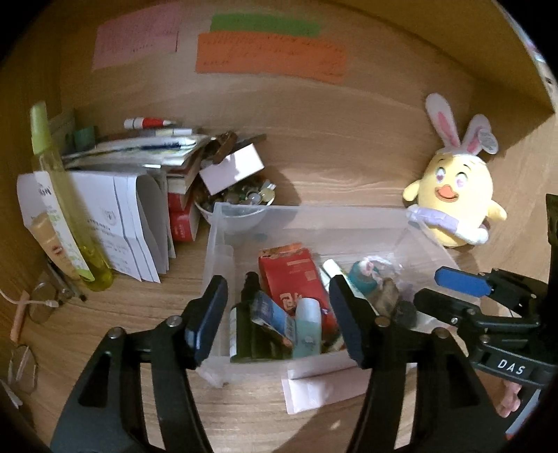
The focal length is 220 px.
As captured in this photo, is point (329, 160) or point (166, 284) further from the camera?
point (329, 160)

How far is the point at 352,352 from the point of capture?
7.2cm

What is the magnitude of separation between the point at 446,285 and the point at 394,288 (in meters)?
0.077

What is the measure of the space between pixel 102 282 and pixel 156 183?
14.2cm

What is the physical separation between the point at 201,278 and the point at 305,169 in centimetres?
22.8

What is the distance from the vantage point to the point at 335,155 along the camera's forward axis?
0.328 m

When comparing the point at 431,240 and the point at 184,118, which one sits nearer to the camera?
the point at 431,240

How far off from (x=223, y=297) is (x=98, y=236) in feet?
0.618

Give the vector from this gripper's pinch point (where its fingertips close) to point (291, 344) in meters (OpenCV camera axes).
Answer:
(0.010, 0.058, 0.017)

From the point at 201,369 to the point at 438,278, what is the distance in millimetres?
202

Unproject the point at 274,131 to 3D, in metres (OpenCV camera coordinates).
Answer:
(-0.005, -0.136, 0.292)

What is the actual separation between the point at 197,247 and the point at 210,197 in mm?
69

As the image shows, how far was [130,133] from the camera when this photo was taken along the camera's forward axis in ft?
0.782

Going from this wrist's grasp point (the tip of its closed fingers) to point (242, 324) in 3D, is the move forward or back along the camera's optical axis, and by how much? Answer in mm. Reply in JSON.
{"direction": "forward", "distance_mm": 22}

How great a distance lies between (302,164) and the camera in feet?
1.084

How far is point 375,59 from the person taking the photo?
0.750 ft

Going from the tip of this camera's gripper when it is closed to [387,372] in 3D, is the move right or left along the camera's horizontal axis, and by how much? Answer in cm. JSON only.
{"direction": "right", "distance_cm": 3.4}

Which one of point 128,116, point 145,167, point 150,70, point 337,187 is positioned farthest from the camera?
point 337,187

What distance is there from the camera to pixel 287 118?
282mm

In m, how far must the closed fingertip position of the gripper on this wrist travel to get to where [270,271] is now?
0.086

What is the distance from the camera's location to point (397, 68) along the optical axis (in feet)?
0.777

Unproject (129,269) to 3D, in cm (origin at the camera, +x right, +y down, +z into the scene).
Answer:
(-17.2, 5.2, 20.0)

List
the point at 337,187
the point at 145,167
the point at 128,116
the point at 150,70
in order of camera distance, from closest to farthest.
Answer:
the point at 145,167 → the point at 150,70 → the point at 128,116 → the point at 337,187

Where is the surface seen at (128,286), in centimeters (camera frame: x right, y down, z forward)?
(-17.7, 7.3, 20.0)

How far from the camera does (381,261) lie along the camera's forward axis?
0.818ft

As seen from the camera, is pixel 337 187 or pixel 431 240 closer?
pixel 431 240

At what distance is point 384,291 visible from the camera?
213mm
